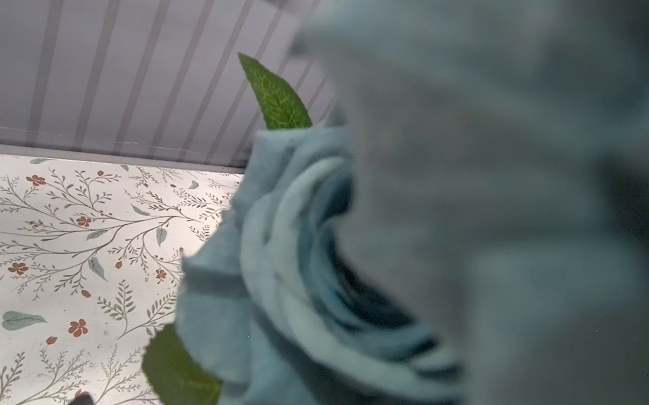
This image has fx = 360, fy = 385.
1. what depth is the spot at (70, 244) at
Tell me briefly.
Estimated at 0.36 meters.
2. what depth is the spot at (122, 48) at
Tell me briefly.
Estimated at 0.44 meters.
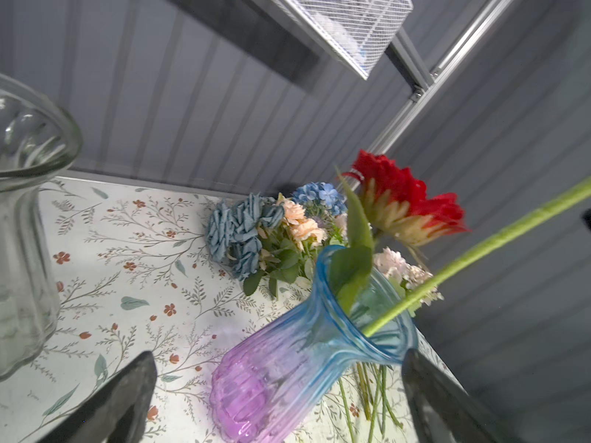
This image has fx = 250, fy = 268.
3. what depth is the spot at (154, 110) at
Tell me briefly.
Estimated at 0.41 meters.
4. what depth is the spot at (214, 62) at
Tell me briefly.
Estimated at 0.41 meters.
